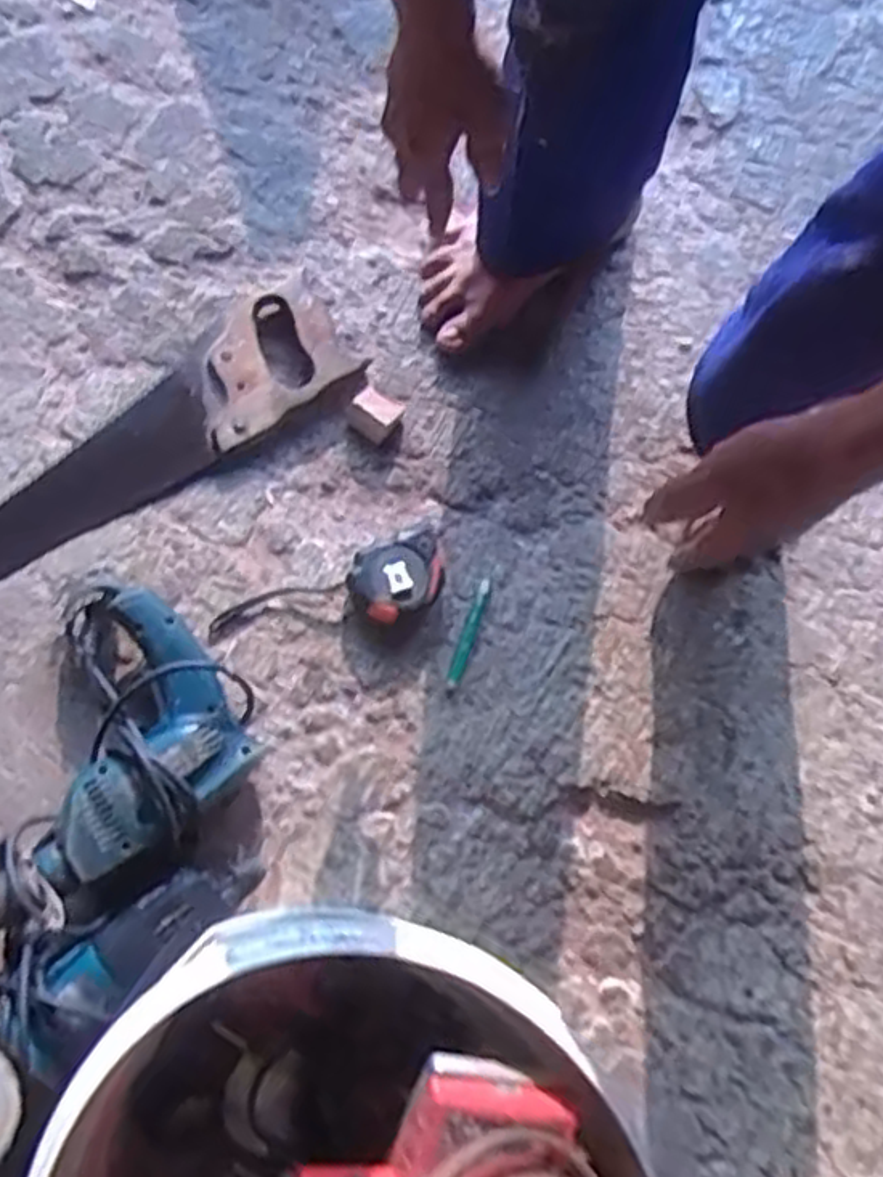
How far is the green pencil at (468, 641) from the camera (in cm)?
90.7
